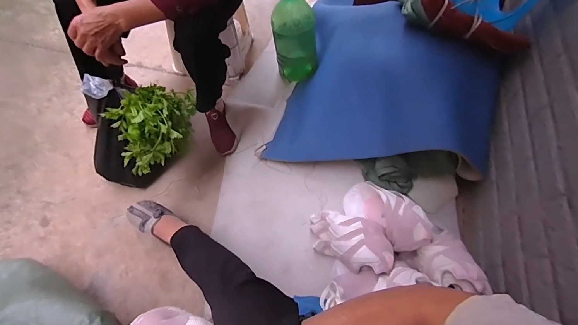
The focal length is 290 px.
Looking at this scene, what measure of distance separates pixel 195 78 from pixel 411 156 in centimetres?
66.7

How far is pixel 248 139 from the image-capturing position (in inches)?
40.08

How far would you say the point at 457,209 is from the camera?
38.25 inches

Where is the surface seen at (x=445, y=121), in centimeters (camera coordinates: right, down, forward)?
(46.3, -12.2, 84.7)

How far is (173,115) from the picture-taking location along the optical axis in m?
0.76

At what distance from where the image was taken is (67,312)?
612 mm

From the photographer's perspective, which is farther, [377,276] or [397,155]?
[397,155]

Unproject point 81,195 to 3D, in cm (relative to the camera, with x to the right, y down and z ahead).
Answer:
(-66.9, 10.6, 92.0)

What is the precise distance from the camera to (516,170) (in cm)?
76.6

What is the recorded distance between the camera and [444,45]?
856 millimetres

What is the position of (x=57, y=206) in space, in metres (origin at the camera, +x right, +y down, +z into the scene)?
(-0.731, 0.140, 0.904)

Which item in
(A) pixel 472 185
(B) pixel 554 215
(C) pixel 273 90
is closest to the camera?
(B) pixel 554 215

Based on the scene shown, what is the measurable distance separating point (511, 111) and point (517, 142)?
11.7 cm

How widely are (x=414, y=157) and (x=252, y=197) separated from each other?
51.0cm

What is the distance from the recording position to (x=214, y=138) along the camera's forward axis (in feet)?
3.27

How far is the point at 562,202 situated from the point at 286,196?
0.67 m

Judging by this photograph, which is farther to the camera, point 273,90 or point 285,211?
point 273,90

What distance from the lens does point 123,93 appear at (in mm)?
743

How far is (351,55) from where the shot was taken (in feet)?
3.09

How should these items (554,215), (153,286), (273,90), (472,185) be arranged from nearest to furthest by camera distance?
(554,215), (153,286), (472,185), (273,90)

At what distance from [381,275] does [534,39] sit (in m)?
0.83

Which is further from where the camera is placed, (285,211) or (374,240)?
(285,211)

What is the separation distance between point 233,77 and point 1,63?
100.7cm
